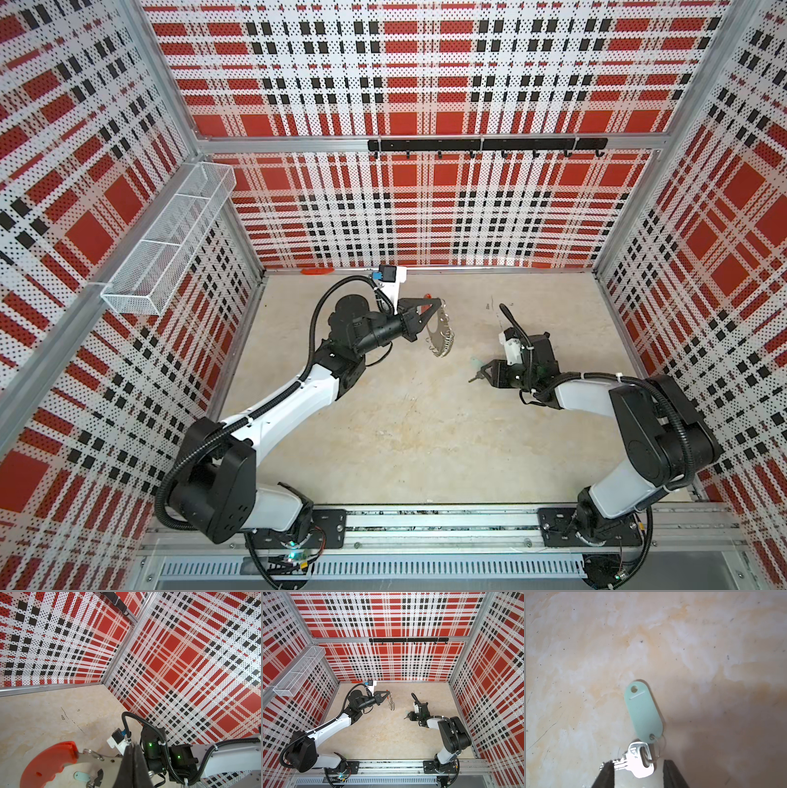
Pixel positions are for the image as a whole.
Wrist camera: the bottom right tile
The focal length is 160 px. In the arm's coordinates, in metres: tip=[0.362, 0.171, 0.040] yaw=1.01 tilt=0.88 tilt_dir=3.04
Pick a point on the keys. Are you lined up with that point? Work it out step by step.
Keys: at (639, 761)
Going straight down, the gripper lands at: (652, 767)
Gap right in the picture ~ -0.010 m
Gap up in the picture ~ 0.003 m
Picture right, in the arm's axes = (cos(yaw), sin(yaw)) = (cos(1.01), sin(1.01)) = (0.532, 0.847)
Picture up, in the arm's axes = (-sin(yaw), cos(yaw)) = (-0.847, 0.532)
Move = gap right * picture right + gap up * picture up = -0.010 * (0.532, 0.847) + 0.003 * (-0.847, 0.532) = (-0.008, -0.007) m
Target = tip + move = (0.362, 0.171) + (-0.008, -0.007) = (0.354, 0.164) m
Distance to move = sqrt((-0.008)**2 + (-0.007)**2) = 0.011 m
Lined up (within 0.02 m)? 0.011 < 0.02, so yes
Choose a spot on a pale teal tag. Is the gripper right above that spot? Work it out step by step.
Pale teal tag: at (643, 713)
Going straight down, the gripper lands at: (652, 767)
Gap right in the picture ~ -0.006 m
Gap up in the picture ~ 0.038 m
Picture right, in the arm's axes = (cos(yaw), sin(yaw)) = (cos(1.01), sin(1.01)) = (0.532, 0.847)
Picture up, in the arm's axes = (-sin(yaw), cos(yaw)) = (-0.847, 0.532)
Move = gap right * picture right + gap up * picture up = -0.006 * (0.532, 0.847) + 0.038 * (-0.847, 0.532) = (-0.035, 0.015) m
Target = tip + move = (0.362, 0.171) + (-0.035, 0.015) = (0.327, 0.186) m
Distance to move = sqrt((-0.035)**2 + 0.015**2) = 0.038 m
Lined up (within 0.02 m)? 0.038 >= 0.02, so no
